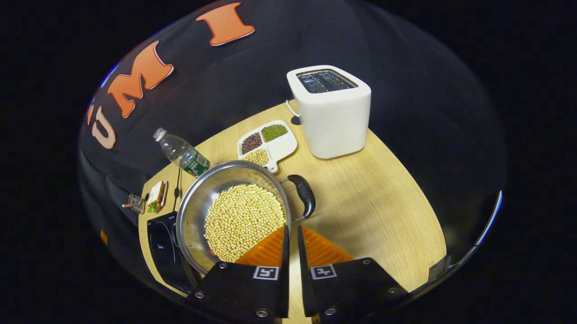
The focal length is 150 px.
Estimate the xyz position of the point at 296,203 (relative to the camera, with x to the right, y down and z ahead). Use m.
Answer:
(0.014, 0.079, 0.254)

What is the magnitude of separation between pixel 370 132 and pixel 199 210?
44.2cm

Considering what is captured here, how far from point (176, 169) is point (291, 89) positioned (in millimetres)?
566

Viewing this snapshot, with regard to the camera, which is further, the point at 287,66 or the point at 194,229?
the point at 287,66

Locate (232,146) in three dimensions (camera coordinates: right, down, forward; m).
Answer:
(-0.180, -0.069, 0.429)

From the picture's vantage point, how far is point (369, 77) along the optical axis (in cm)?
42.3

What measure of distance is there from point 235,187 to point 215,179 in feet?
0.158

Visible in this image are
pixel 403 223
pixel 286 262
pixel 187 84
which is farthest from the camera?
pixel 187 84

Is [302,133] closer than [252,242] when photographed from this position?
No

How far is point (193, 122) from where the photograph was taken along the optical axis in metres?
0.491

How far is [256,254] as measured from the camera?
8.5 cm

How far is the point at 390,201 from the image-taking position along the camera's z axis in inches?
7.68

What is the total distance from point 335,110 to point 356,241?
227 millimetres

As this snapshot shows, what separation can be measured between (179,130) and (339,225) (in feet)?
2.308

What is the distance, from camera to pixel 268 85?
1.544 ft

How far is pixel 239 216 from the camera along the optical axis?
0.801 feet

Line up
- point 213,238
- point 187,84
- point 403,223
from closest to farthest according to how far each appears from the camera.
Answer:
1. point 403,223
2. point 213,238
3. point 187,84

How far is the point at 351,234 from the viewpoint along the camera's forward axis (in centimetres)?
18.8

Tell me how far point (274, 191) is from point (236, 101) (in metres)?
0.459

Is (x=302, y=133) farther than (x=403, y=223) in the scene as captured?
Yes

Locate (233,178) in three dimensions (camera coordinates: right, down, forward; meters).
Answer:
(-0.115, 0.030, 0.278)

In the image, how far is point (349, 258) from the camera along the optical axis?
0.073m

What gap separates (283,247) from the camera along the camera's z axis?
9.7 cm
